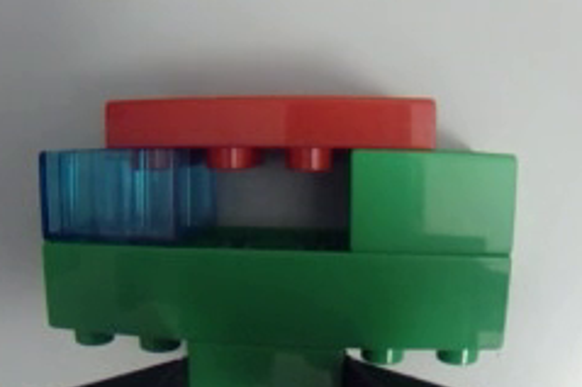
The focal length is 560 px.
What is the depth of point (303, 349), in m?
0.100
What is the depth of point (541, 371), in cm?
14.3
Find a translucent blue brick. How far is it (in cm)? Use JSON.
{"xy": [118, 193], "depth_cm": 10.3}
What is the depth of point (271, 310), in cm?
9.9
